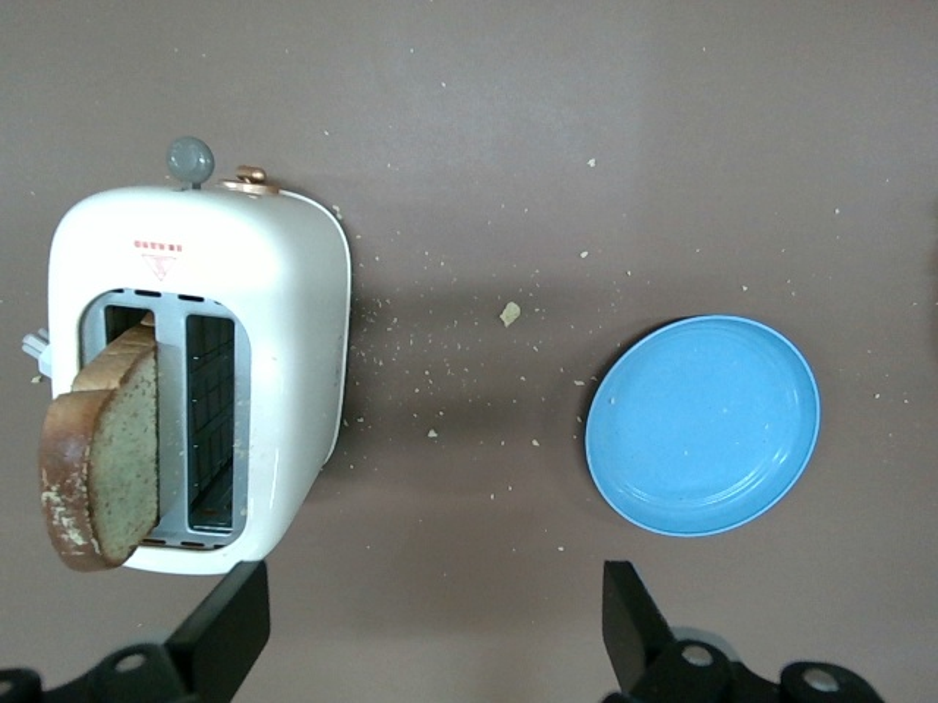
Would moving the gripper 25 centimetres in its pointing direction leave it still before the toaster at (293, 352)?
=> no
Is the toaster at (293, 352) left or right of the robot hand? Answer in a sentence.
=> To center on the toaster at (293, 352), the arm must translate left.
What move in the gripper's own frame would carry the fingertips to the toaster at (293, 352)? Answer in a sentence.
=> In the gripper frame, the offset from the fingertips to the toaster at (293, 352) is 8.8 centimetres left, 5.2 centimetres up and 14.9 centimetres forward.
